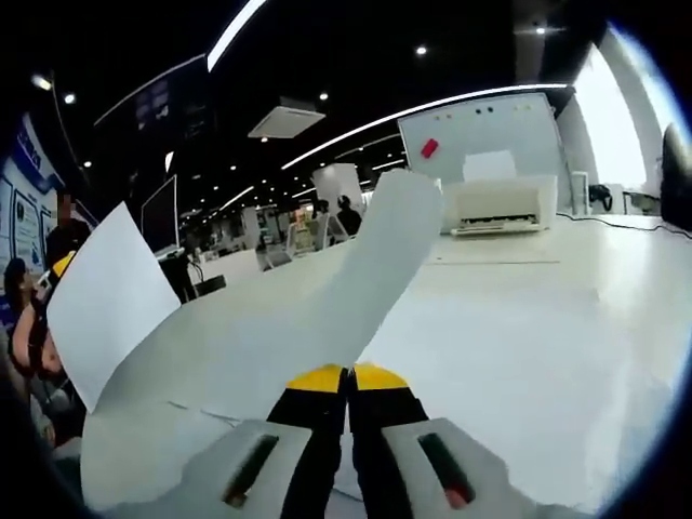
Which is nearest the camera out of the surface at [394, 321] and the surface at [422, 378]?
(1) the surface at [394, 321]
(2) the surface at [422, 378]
(2) the surface at [422, 378]
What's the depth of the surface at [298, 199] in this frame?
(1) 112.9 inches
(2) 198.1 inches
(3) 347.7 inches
(2) 198.1 inches
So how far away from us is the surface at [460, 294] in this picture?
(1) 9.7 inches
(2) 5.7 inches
(1) 9.7 inches
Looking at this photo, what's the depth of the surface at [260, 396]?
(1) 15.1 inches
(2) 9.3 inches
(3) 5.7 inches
(3) 5.7 inches
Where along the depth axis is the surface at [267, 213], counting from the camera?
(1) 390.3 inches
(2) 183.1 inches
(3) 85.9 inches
(2) 183.1 inches
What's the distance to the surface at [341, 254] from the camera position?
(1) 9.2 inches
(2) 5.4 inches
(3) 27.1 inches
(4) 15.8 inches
(3) 27.1 inches
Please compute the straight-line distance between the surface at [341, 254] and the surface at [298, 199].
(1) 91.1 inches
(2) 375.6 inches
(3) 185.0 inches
(3) 185.0 inches
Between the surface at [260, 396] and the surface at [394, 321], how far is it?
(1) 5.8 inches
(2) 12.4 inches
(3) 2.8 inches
(1) 5.8 inches
